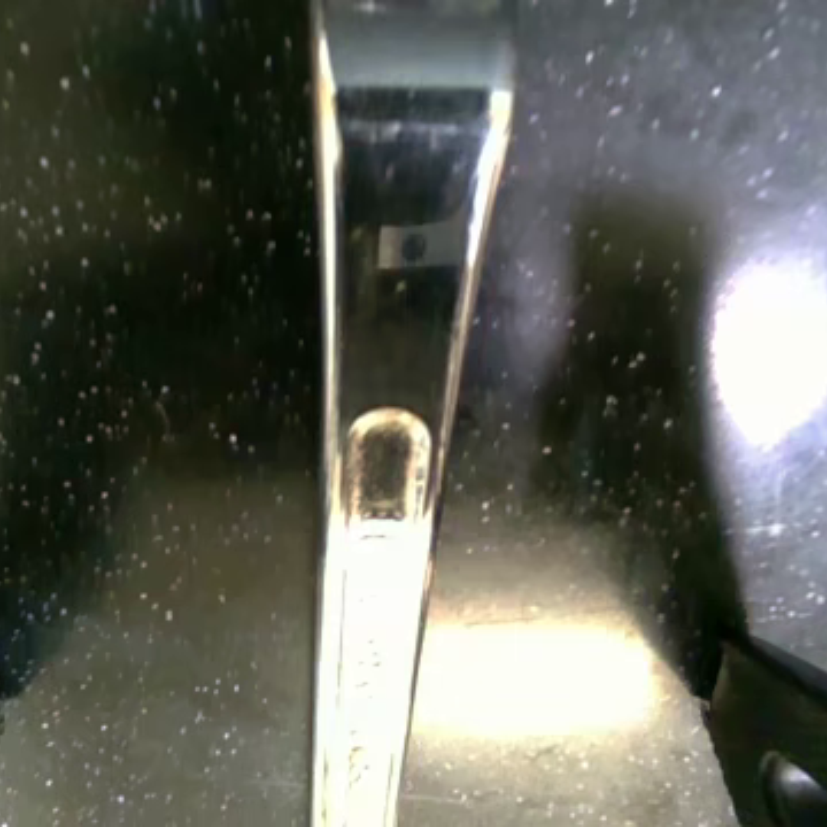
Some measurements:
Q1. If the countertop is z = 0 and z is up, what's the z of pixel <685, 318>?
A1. 0 in

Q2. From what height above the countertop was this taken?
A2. 3 in

